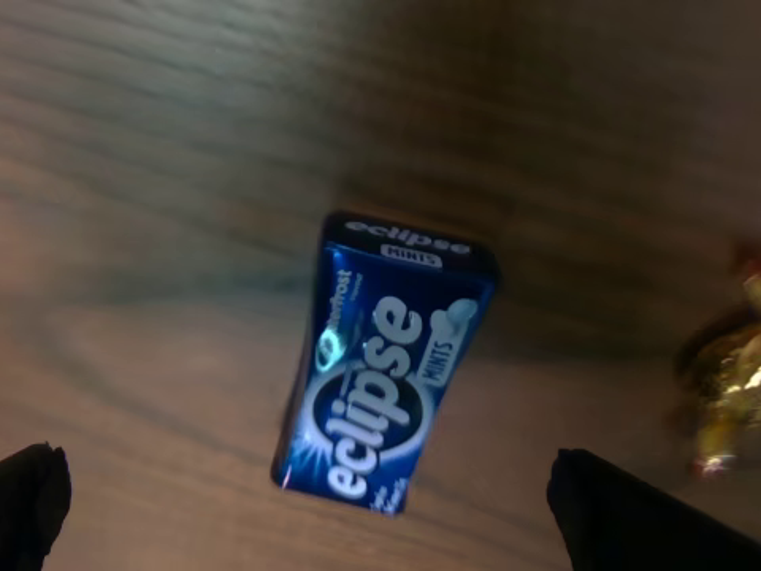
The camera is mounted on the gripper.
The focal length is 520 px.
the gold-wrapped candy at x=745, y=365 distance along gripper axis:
31 mm.
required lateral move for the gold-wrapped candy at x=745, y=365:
Right.
